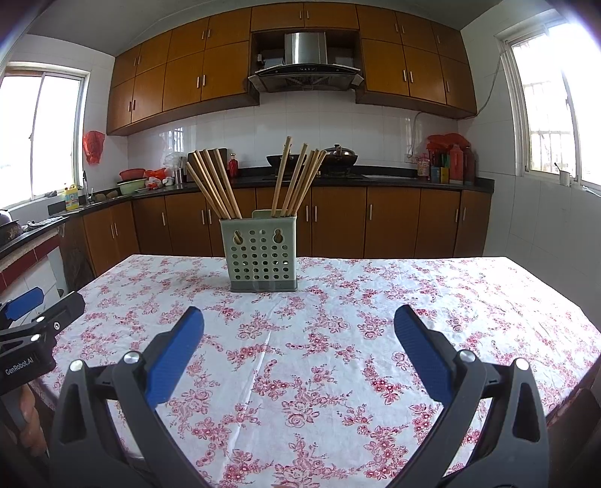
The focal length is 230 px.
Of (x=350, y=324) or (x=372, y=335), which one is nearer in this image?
(x=372, y=335)

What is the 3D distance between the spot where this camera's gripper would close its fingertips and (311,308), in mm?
245

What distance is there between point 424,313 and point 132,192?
7.783 ft

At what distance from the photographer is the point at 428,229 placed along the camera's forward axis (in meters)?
1.51

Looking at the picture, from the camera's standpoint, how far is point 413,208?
146.9 cm

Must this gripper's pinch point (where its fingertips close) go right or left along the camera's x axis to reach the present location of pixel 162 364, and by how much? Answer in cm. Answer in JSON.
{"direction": "left", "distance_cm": 5.4}

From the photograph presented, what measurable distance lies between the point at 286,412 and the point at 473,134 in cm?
239.7

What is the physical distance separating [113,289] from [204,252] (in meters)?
1.31

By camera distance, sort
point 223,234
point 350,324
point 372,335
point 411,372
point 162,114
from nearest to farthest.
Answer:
point 411,372
point 372,335
point 350,324
point 223,234
point 162,114

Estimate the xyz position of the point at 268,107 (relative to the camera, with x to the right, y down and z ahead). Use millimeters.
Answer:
(-281, -1224, 1791)

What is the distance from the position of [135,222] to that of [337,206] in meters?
1.65

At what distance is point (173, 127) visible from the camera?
6.091ft

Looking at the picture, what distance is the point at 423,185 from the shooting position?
4.636 feet

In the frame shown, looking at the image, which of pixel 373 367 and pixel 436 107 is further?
pixel 436 107

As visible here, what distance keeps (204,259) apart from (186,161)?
1.83 metres

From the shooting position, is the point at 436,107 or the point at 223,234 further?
the point at 436,107

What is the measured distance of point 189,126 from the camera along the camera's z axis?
1855 mm

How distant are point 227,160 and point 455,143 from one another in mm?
2043

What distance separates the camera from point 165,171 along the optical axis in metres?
1.93

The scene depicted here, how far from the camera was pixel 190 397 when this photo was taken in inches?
7.50

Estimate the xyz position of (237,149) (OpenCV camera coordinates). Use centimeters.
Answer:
(-55.8, -86.2, 192.0)

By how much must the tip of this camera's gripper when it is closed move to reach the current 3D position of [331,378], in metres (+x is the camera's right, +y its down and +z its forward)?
(0.035, 0.114, 0.099)

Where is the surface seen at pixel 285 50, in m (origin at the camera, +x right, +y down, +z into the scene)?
(-0.110, -1.547, 1.355)

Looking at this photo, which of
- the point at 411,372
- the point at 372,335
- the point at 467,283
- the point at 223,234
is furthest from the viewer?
the point at 467,283

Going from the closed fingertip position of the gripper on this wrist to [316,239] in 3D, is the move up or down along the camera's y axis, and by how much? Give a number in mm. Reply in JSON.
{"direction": "up", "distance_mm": 73}

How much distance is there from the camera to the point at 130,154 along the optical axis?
6.375 feet

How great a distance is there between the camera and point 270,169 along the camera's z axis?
194.8 cm
